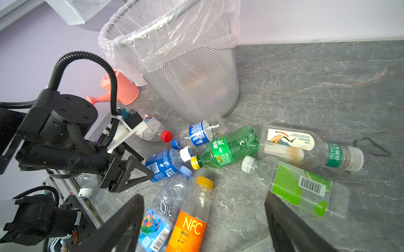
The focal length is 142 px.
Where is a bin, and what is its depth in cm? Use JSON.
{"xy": [192, 87], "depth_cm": 30.4}
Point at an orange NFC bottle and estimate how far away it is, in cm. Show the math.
Pixel: (192, 227)
Edges: (179, 212), (206, 221)
Apparent size = √((206 − 179)² + (221 − 212)²) = 28 px
Actual size ≈ 5.5 cm
Distance = focal length × actual size / apparent size = 142 × 5.5 / 28 = 27.9 cm
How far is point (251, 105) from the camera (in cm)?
40.7
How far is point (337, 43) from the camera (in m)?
0.41
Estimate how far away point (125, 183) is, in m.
0.29
